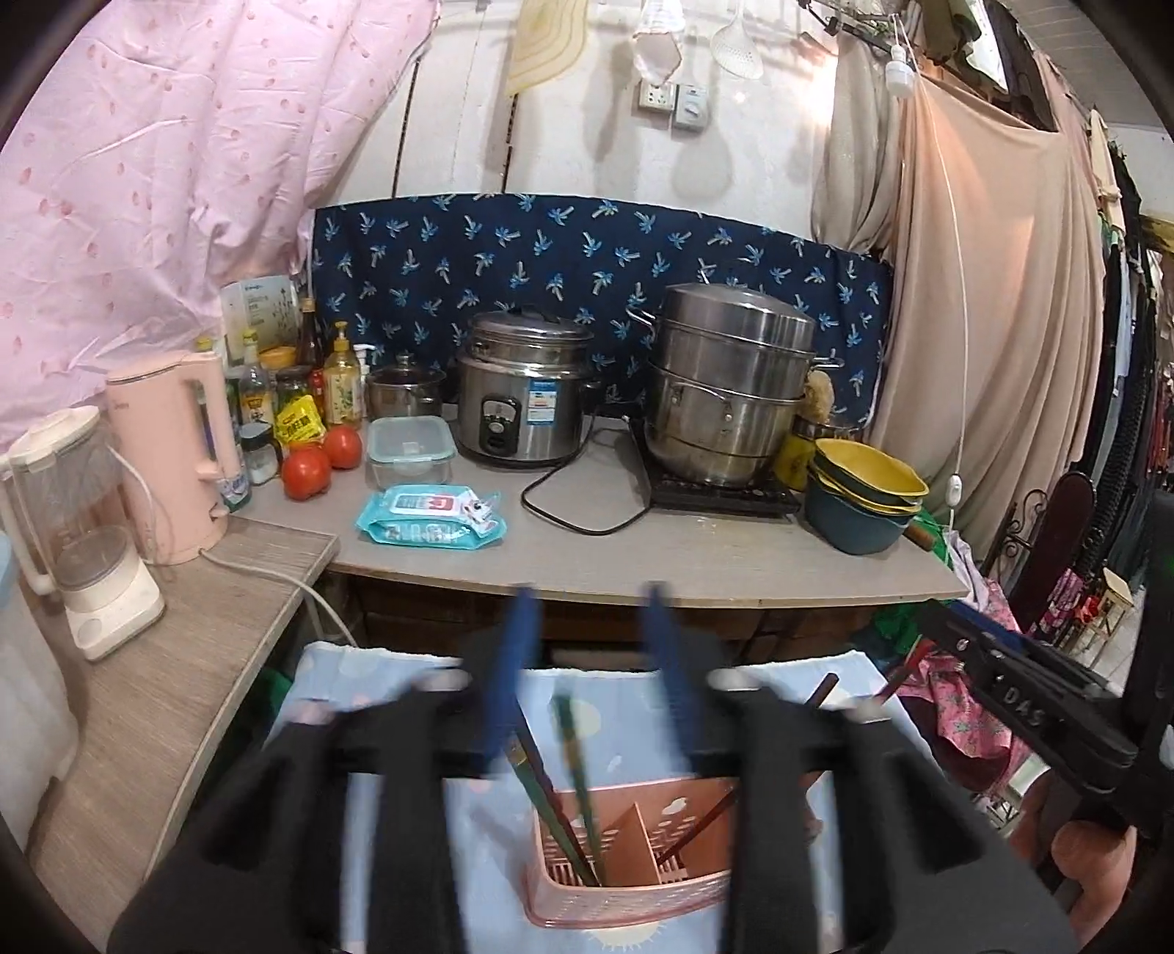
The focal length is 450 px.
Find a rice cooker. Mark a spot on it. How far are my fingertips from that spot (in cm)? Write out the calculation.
Where the fingertips would meet: pixel (587, 593), depth ≈ 13.1 cm
Rice cooker: pixel (522, 397), depth ≈ 74.0 cm
Ahead = object depth - fingertip depth = 74.0 - 13.1 = 60.9 cm
Right of the fingertips ≈ -11.0 cm
Down from the fingertips ≈ -16.6 cm
Distance = √(ahead² + right² + down²) = √(60.9² + (-11.0)² + (-16.6)²) = 64.1 cm
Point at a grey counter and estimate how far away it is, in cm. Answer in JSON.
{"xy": [661, 558], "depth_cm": 62.4}
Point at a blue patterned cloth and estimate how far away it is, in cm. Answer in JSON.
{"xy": [353, 683], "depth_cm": 36.7}
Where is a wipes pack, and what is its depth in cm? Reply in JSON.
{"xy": [430, 518], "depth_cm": 56.5}
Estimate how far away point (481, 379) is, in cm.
74.0
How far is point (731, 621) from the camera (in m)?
0.739
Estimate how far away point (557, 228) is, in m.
0.871
